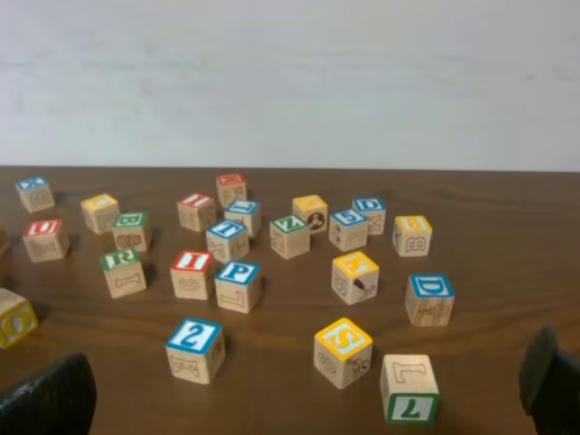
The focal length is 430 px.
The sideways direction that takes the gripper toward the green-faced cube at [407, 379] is right.
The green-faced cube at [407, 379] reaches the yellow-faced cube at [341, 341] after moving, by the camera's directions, 4 centimetres to the left, 2 centimetres up and 2 centimetres forward.
